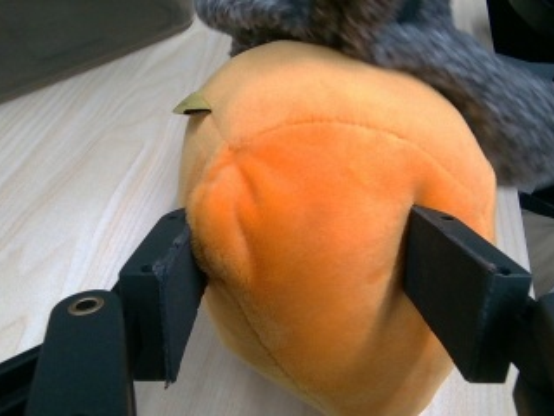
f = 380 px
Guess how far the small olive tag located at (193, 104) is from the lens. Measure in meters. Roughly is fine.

It's 0.11 m away.

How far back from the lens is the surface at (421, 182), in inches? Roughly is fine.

The depth is 4 in.

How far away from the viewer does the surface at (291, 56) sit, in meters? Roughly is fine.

It's roughly 0.12 m from the lens.

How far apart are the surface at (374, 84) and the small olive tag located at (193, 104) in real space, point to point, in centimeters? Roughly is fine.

Looks like 5 cm.

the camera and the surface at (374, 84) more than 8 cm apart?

yes

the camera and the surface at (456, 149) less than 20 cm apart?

yes

